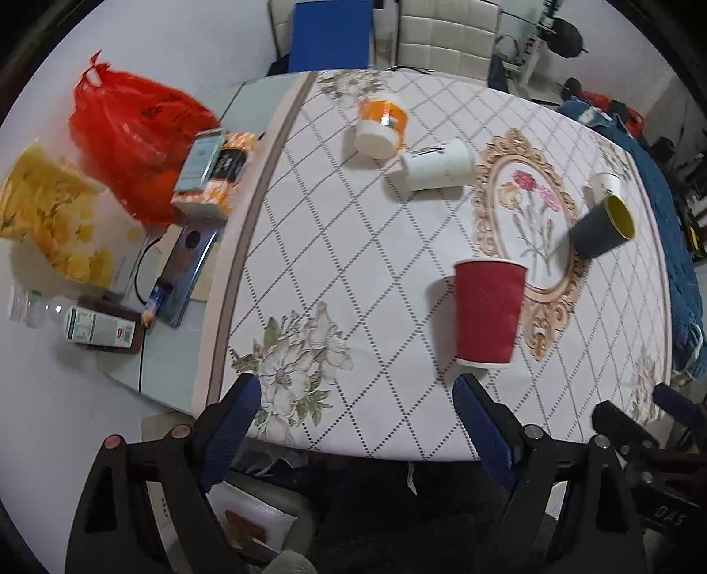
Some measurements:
<question>I'd like the distance from the camera to pixel (547, 196). [millimeters] A rough figure will do. Leave out the unit.</question>
<answer>351</answer>
<question>Between pixel (583, 228) and pixel (443, 395), what's the distance in millimeters? A rough figure will do. Leave out the unit.</question>
<answer>330</answer>
<question>i need the depth for pixel (369, 202)
[millimeters] A rough figure will do. Leave out the unit.</question>
<answer>361</answer>
<question>what is distance of pixel (290, 470) to the camera
[millimeters] A rough figure will do. Leave out the unit.</question>
<answer>826</answer>
<question>How far away does pixel (295, 471) sit from the point where this was shot in millimeters? A rough figure will do. Leave out the unit.</question>
<answer>834</answer>
